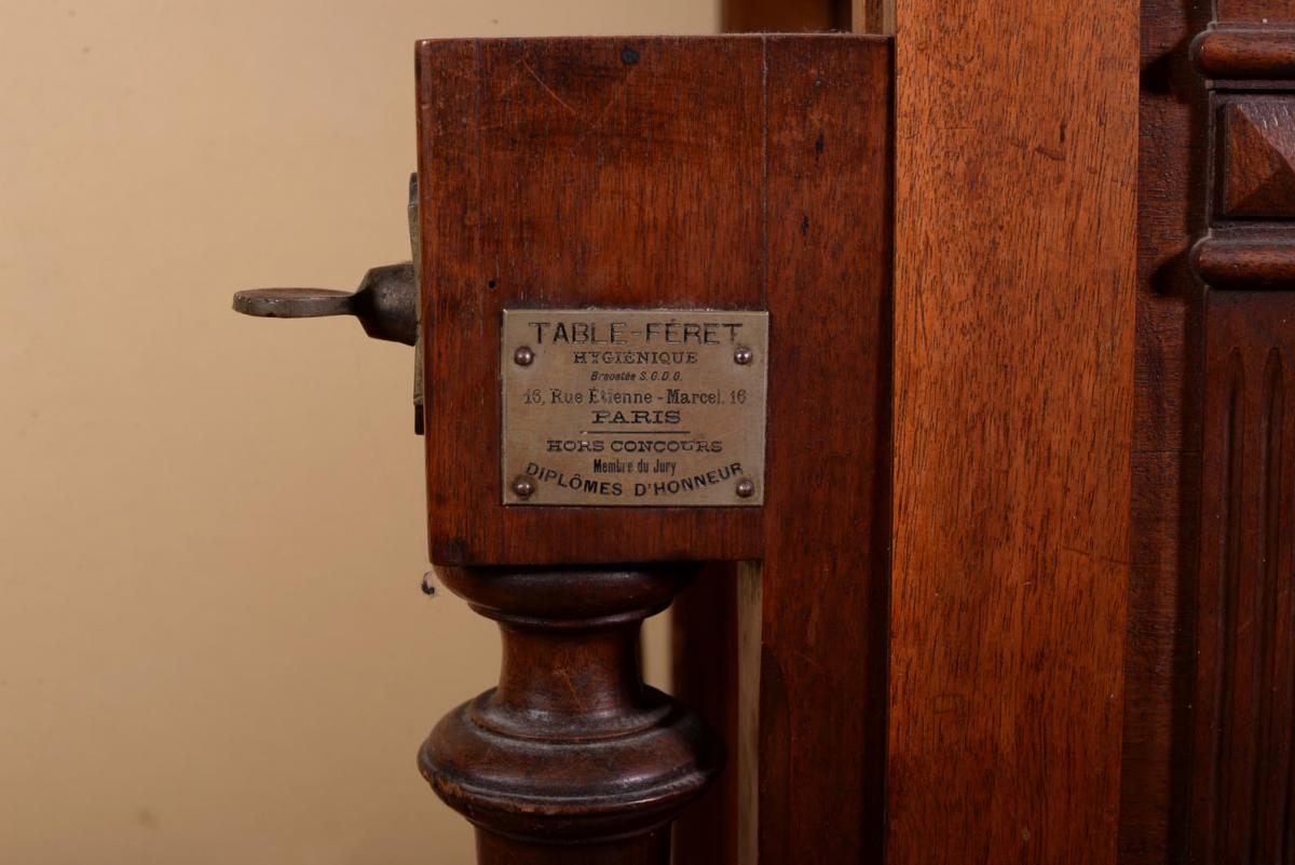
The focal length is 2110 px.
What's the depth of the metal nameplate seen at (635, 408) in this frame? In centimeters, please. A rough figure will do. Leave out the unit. 47
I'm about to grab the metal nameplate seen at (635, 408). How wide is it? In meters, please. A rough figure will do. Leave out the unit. 0.06
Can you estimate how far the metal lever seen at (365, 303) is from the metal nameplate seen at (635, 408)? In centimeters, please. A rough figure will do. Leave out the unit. 7
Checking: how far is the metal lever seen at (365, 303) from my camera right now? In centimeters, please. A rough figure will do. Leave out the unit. 50
